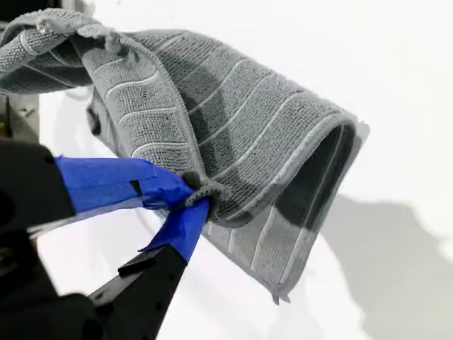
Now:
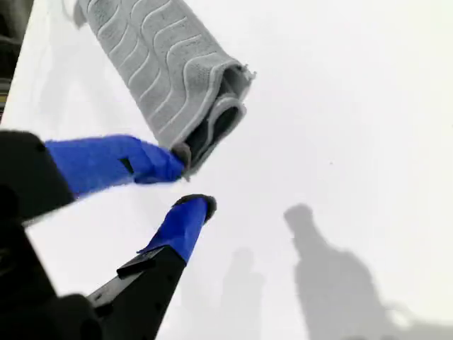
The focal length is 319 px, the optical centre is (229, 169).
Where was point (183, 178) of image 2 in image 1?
[272, 297]
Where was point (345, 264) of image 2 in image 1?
out of view
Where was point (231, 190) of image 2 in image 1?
[349, 301]
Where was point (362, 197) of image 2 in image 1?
out of view
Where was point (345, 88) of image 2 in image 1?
out of view
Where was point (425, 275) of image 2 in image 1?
out of view
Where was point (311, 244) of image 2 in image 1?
out of view
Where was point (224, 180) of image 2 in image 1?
[333, 290]
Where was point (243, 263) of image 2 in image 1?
out of view
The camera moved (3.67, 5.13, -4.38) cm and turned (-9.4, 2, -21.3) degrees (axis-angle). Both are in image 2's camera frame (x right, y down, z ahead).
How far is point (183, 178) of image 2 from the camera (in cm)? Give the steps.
Same point in image 1: (272, 297)
Lens distortion: small
Without the rotation = (272, 297) rotated by (9.4, -2, 21.3) degrees = (222, 245)
Disparity in y = 245 − 178 = 67 px
Pixels from centre = 245 − 169 = 76 px
Depth = (focal length × move down − pixels from centre × move ahead) / disparity = (319 × 5.13 − 76 × (-4.38)) / 67 = (1636.47 − (-332.88)) / 67 = 1969.35 / 67 = 29.4 cm
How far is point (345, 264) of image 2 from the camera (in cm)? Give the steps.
Same point in image 1: out of view, so can't triangulate
Depth ≈ 19.0 cm
